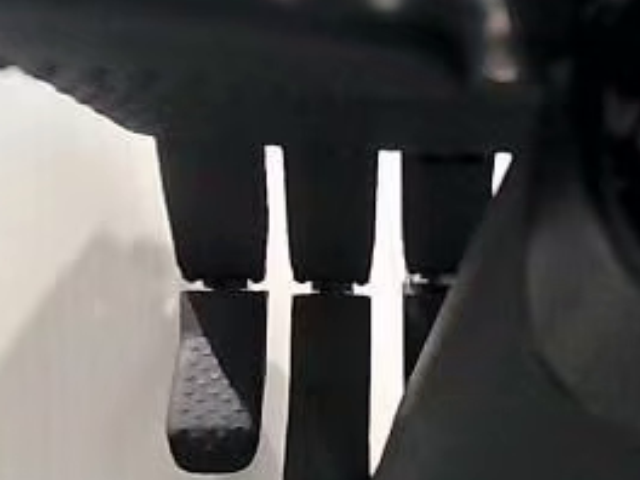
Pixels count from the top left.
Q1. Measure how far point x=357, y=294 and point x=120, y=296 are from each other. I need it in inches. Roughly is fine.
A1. ~3 inches

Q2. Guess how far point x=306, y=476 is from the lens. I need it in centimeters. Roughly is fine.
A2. ~13 centimeters

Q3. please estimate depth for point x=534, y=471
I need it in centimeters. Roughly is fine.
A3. ~7 centimeters

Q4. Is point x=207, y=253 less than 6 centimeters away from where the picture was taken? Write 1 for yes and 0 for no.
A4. 0

